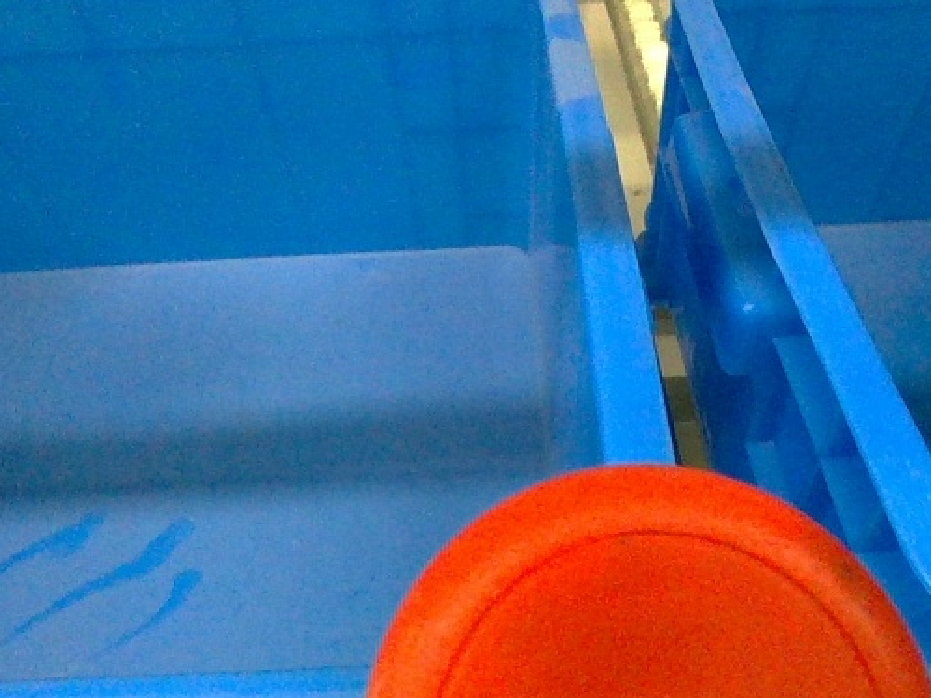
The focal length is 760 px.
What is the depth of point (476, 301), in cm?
41.0
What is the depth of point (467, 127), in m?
0.371
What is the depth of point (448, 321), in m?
0.404
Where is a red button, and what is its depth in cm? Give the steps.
Pixel: (653, 672)
Opposite edges: (377, 657), (922, 657)
Size in pixels = 922 - 377 = 545 px
Physical size ~ 5.1 cm
Depth = focal length * physical size / size in pixels = 760 * 5.1 / 545 = 7.1 cm
